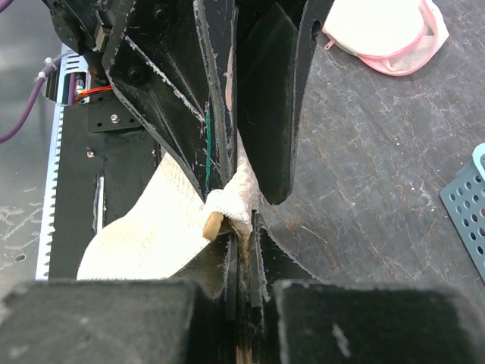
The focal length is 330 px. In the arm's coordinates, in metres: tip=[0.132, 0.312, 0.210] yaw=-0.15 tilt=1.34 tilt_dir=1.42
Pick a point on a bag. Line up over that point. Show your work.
Bag: pixel (236, 199)
Going straight down, the gripper lands at: (245, 286)
Offset right in the image: about -0.004 m
Offset up in the image: about -0.004 m
Image right, in the arm's axes = (cos(yaw), sin(yaw)) = (cos(-0.15), sin(-0.15)) = (0.989, -0.149)
Image up, in the arm's axes = (-sin(yaw), cos(yaw)) = (0.149, 0.989)
Move = offset right * image right + offset up * image up = -0.004 * (0.989, -0.149) + (-0.004) * (0.149, 0.989) = (-0.005, -0.003) m
New position = tip + move = (0.132, 0.312) + (-0.005, -0.003) = (0.127, 0.309) m
Length of the move = sqrt((-0.005)^2 + (-0.003)^2) = 0.006 m
Lined up already (within 0.02 m)? 0.006 < 0.02, so yes
